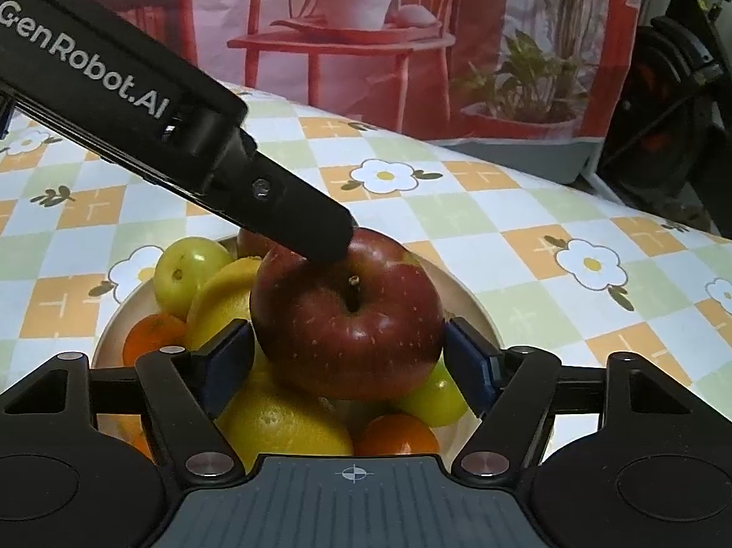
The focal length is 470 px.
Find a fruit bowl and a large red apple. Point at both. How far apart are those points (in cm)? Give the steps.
Fruit bowl: pixel (458, 301), depth: about 23.9 cm
Large red apple: pixel (354, 326), depth: about 12.3 cm
Difference across the image: about 5.8 cm
Depth difference = 23.9 - 12.3 = 11.6 cm
Total distance = sqrt(difference across the image^2 + depth difference^2) = sqrt(5.8^2 + 11.6^2) = 13.0 cm
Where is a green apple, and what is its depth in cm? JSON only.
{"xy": [190, 261], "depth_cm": 22.2}
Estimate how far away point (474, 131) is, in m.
1.065
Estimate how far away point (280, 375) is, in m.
0.151
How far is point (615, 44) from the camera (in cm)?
96.2
